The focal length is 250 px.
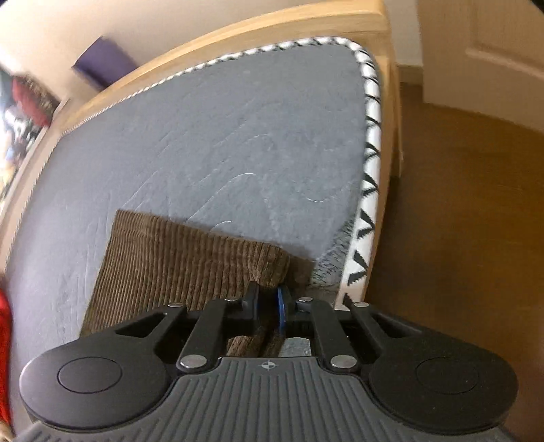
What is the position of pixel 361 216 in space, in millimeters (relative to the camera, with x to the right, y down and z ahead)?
(73, -8, 197)

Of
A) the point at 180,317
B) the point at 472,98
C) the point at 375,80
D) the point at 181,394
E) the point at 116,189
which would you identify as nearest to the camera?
the point at 181,394

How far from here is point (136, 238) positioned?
222 mm

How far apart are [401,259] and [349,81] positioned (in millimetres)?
462

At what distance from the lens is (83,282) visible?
0.35 meters

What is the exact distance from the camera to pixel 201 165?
306 mm

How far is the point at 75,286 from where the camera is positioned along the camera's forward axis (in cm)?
35.8

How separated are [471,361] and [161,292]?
7.78 inches

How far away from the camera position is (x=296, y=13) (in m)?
0.32

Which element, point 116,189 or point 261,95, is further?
point 116,189

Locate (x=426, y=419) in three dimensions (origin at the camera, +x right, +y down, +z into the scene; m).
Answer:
(0.031, 0.039, 0.033)

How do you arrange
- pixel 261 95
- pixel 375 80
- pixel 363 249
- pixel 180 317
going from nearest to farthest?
1. pixel 180 317
2. pixel 363 249
3. pixel 375 80
4. pixel 261 95

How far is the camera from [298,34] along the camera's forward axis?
329mm

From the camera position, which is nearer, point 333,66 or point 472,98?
point 333,66

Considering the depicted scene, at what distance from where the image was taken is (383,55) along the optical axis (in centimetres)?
30.6

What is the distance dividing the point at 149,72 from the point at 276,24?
0.36m

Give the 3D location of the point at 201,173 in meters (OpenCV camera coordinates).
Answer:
(-0.083, -0.063, 0.300)

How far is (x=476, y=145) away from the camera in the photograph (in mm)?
574

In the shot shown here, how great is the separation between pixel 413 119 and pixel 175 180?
0.76 m

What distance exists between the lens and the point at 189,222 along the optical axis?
0.27 metres

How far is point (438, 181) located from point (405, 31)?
1.670ft

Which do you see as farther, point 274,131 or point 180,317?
point 274,131

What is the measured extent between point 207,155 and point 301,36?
0.830 ft
